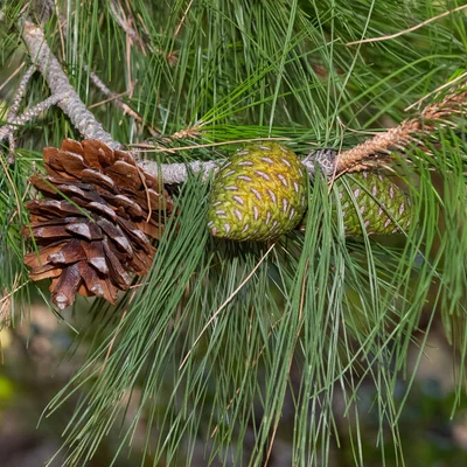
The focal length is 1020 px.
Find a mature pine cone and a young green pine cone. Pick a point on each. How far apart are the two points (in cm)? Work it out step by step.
Mature pine cone: at (92, 221), depth ≈ 57.5 cm
Young green pine cone: at (258, 194), depth ≈ 51.2 cm
Difference across the image ≈ 8.9 cm
Depth difference = 57.5 - 51.2 = 6.3 cm
Distance = √(difference across the image² + depth difference²) = √(8.9² + 6.3²) = 10.9 cm
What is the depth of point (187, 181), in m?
0.58
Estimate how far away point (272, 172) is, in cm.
52.0
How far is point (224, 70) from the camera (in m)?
0.66
